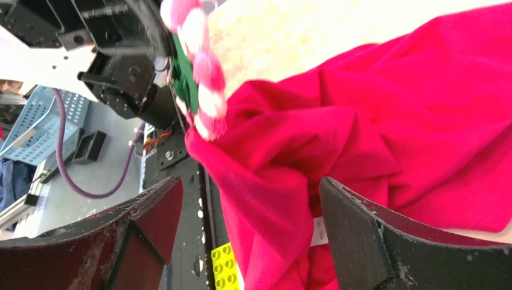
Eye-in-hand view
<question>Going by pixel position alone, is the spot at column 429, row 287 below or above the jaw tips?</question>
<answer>below</answer>
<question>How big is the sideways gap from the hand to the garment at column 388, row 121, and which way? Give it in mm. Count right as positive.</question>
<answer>132</answer>
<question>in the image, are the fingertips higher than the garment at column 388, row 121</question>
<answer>no</answer>
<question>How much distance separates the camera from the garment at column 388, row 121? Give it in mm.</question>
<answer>251</answer>
